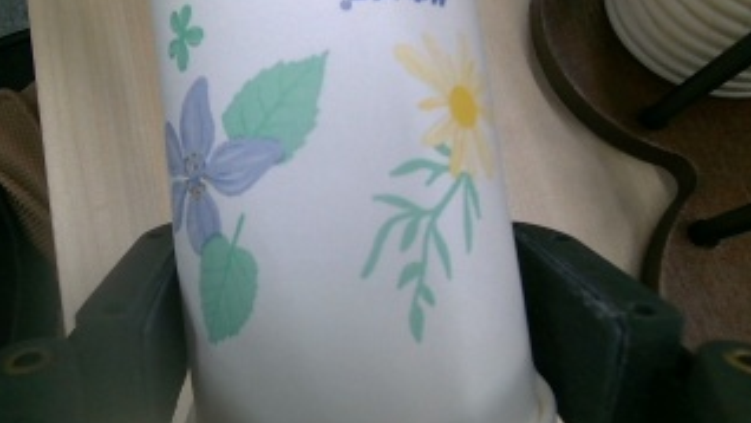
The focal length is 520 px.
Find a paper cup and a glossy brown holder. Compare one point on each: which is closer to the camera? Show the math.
Paper cup: pixel (374, 405), depth ~ 5.8 cm
Glossy brown holder: pixel (728, 147), depth ~ 15.2 cm
Comparison: 5.8 < 15.2
Answer: paper cup
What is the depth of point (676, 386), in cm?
6.4
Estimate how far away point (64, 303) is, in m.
0.18
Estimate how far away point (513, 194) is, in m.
0.17
